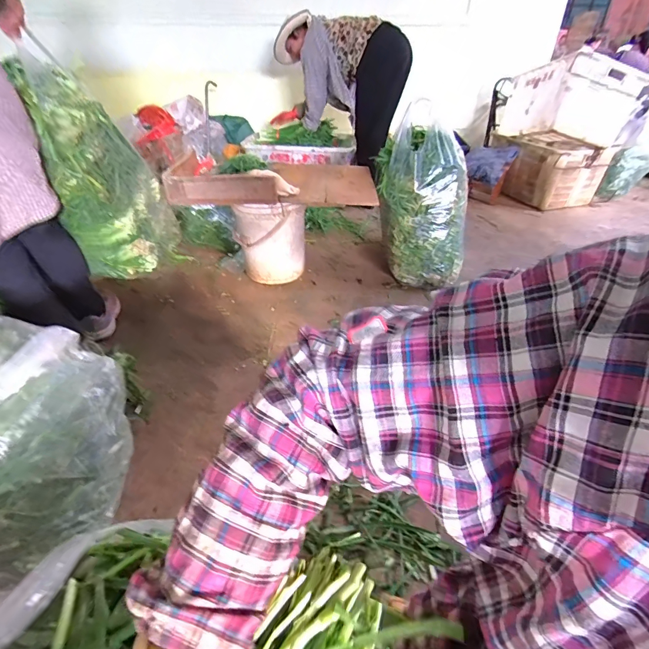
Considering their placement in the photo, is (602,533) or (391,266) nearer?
(602,533)

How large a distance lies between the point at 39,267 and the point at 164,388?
526 mm

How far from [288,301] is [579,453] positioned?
4.952 feet

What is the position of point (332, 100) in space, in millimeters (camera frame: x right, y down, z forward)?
(52, -1452, 2443)

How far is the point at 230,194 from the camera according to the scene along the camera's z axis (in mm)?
1390

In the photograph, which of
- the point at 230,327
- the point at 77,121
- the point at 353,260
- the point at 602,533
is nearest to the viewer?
the point at 602,533

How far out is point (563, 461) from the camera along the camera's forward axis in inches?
6.47

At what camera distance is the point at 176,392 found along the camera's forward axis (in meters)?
1.17

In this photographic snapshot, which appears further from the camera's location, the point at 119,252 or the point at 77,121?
the point at 119,252

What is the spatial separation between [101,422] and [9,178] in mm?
628

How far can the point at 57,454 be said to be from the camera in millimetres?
774

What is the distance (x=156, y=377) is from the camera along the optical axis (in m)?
1.21

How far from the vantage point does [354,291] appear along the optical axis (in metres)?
1.75

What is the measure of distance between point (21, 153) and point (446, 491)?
1.20 m

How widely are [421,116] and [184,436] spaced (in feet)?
4.87

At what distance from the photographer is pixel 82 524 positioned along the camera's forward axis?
2.595 ft

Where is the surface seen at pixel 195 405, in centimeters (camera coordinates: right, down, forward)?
(-38.6, 24.4, 112.5)

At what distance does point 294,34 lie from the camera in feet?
7.73

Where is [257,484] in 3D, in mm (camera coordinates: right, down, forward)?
(-45, 107, 253)

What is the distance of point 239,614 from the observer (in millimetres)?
239

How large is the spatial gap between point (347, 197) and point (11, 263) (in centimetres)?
108.7

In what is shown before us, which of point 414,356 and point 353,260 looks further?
point 353,260

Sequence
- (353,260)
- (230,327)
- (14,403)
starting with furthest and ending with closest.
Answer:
(353,260), (230,327), (14,403)
